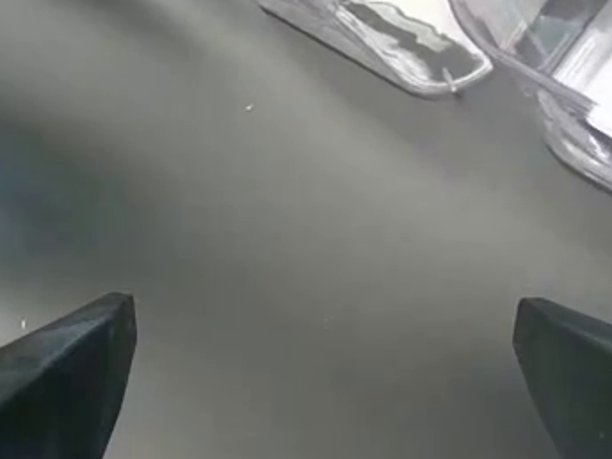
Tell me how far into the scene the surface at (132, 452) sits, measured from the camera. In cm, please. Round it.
28 cm
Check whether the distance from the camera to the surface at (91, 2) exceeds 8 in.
yes
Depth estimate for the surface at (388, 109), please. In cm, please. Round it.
25 cm
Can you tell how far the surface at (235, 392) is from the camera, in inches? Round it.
10 in
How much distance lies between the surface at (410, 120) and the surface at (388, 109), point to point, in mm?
11 mm
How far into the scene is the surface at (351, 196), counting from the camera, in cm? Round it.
25 cm
